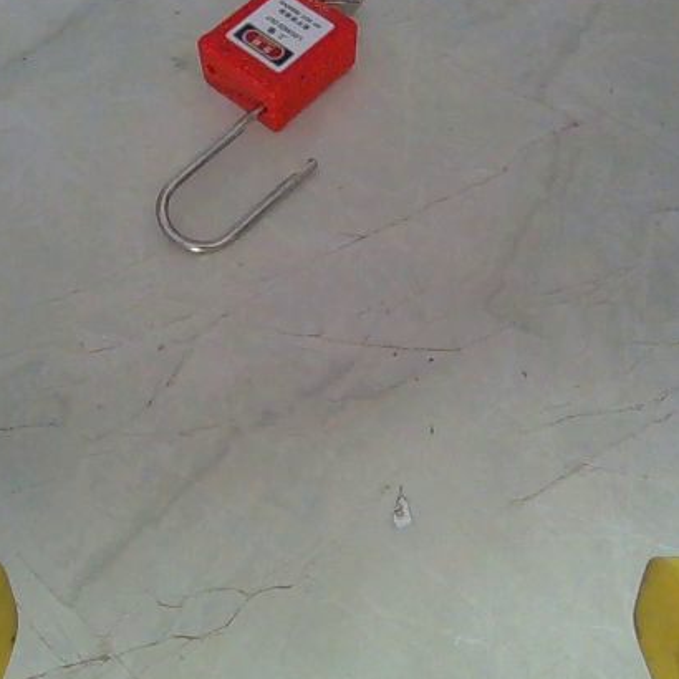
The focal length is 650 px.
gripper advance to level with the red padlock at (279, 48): 18.4cm
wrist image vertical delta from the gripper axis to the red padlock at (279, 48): 6.8cm up
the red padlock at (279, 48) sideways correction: 1.4cm left
